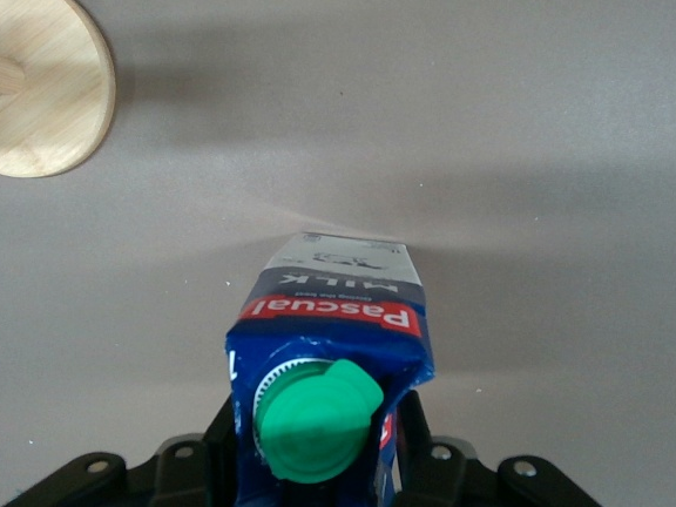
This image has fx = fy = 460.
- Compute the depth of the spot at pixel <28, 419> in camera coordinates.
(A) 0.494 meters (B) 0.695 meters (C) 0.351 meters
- C
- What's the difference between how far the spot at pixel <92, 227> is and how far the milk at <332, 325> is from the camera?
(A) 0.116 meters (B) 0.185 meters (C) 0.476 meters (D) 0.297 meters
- B
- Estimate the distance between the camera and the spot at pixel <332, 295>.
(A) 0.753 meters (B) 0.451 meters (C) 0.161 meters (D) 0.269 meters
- C
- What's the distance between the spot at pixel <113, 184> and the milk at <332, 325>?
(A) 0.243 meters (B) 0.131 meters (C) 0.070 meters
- A
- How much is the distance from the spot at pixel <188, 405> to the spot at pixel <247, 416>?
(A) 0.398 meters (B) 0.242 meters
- B
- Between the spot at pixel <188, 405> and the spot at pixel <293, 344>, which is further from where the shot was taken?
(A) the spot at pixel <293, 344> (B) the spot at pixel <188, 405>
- B
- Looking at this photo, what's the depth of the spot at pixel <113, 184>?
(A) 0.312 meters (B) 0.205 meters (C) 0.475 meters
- A
